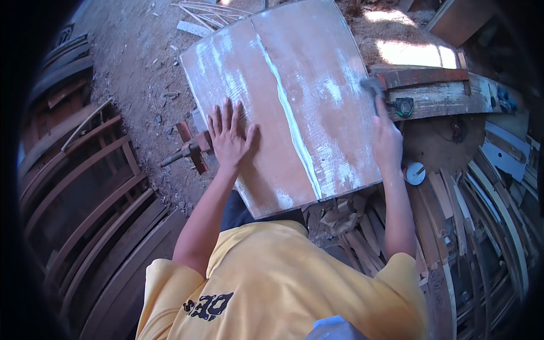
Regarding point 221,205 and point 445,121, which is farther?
point 445,121

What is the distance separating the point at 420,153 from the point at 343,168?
1.214 m

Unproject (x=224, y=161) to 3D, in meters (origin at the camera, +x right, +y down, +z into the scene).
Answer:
(-0.163, -0.042, 0.450)

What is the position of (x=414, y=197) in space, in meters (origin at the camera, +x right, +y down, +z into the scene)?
(1.069, 0.166, 1.151)

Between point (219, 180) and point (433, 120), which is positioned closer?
point (219, 180)

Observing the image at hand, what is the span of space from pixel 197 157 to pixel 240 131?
0.203m

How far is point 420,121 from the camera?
108.7 cm

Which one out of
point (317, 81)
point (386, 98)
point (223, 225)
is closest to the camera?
point (317, 81)

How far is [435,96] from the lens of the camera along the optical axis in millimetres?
428

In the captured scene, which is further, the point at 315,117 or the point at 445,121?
the point at 445,121

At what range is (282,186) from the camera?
532 mm

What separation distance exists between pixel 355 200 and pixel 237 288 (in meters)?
1.354

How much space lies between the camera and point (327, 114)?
1.420 feet

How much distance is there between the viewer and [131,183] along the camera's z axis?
120.1 centimetres

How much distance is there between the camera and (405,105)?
1.431ft

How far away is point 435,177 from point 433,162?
14.9 centimetres

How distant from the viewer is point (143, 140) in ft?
3.805

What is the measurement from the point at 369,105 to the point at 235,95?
366mm

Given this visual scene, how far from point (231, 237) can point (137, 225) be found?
155.0cm

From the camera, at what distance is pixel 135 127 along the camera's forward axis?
1.078 metres

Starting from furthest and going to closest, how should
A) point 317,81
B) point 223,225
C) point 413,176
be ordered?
point 413,176, point 223,225, point 317,81

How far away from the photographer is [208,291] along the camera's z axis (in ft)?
0.664

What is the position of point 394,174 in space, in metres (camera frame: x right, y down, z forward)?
(0.251, -0.007, 0.345)
